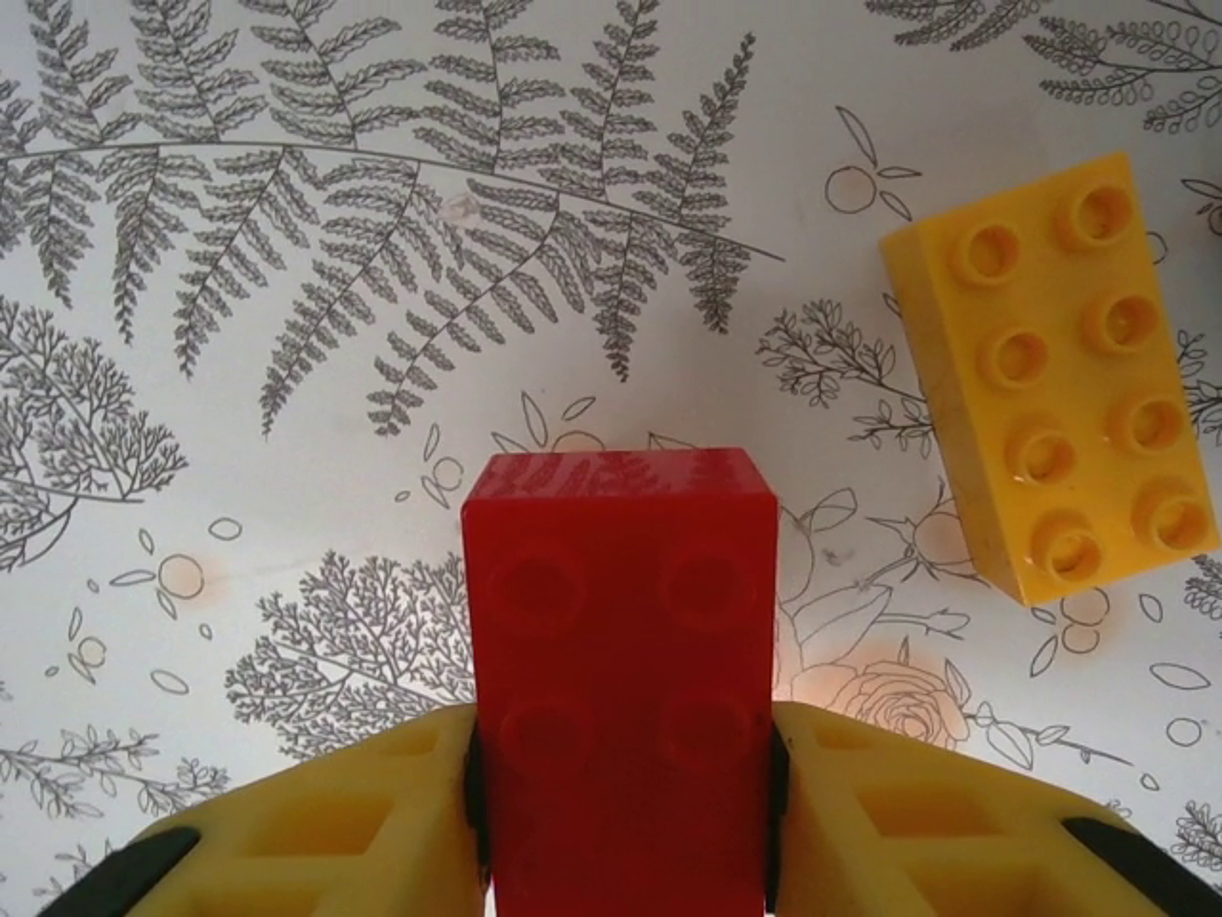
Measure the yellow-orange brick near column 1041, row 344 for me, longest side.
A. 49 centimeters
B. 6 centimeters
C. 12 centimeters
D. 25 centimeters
B

